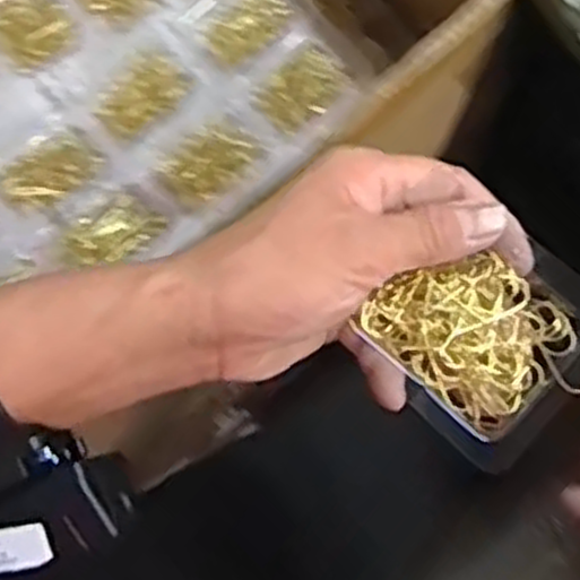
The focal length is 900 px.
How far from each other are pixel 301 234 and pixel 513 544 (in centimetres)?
89.6

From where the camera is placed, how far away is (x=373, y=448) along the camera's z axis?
658 mm

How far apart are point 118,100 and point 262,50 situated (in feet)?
0.363

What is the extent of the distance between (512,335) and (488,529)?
0.846m

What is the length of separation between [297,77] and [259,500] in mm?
304

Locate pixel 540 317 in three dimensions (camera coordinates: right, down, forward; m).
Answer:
(0.092, 0.010, 0.324)

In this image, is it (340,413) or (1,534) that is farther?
(340,413)

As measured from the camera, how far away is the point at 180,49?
662mm

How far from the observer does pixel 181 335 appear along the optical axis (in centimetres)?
30.7

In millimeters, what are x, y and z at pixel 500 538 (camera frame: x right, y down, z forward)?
(257, 301, 1099)

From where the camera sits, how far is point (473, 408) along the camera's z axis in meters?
0.322

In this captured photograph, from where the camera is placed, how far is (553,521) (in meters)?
1.075

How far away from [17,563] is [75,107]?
408 mm

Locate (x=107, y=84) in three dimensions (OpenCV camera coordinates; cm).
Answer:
(-13.2, -15.1, 66.1)

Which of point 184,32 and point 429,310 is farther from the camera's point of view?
point 184,32

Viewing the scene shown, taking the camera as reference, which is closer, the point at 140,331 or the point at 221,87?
the point at 140,331

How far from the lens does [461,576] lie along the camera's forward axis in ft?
3.595

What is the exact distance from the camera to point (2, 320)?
307 millimetres

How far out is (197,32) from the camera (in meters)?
0.666

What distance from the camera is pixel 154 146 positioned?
64.7 centimetres

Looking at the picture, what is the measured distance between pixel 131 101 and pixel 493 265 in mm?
397
